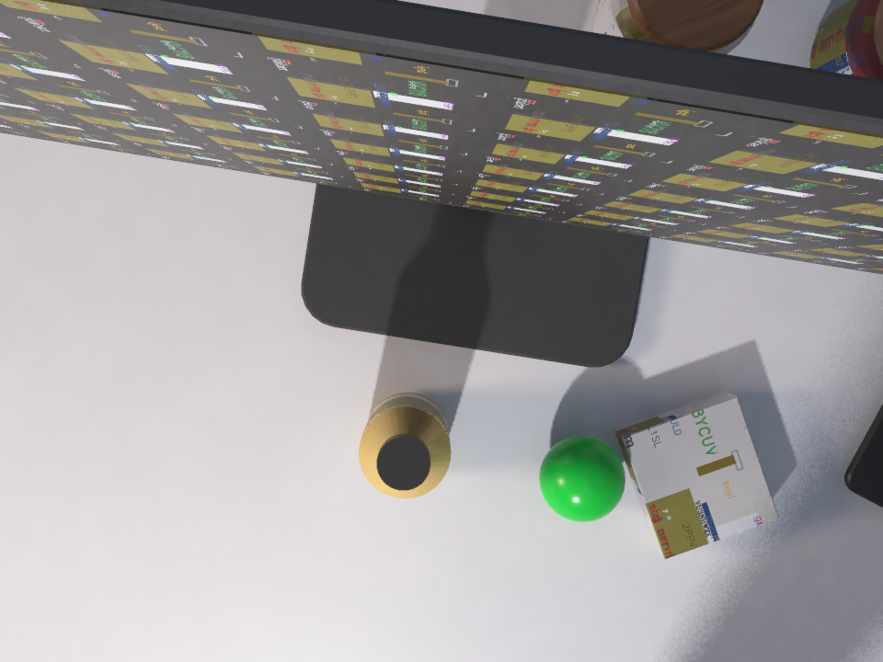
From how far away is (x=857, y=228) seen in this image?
346 millimetres

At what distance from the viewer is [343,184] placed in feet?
1.67

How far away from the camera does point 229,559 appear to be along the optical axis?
689 mm

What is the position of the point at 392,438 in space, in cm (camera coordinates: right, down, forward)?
(-2.8, 6.0, 57.6)

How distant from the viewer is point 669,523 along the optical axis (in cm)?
66.3

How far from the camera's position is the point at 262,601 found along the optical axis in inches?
27.19

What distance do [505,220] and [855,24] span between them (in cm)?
23.7

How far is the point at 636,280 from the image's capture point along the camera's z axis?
2.208ft

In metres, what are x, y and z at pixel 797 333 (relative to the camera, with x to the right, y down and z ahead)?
(0.238, 0.002, 0.686)

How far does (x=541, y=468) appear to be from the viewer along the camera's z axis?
659 millimetres

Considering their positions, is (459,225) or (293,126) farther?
(459,225)

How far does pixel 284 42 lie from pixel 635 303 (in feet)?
1.67

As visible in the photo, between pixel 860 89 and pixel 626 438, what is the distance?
1.612 feet

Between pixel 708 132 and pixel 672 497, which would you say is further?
pixel 672 497

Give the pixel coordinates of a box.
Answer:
[696,474]

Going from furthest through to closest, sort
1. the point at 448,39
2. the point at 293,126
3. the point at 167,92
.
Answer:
the point at 293,126 > the point at 167,92 > the point at 448,39

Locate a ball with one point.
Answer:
(582,479)

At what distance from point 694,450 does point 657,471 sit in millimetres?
28

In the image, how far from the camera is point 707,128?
8.27 inches
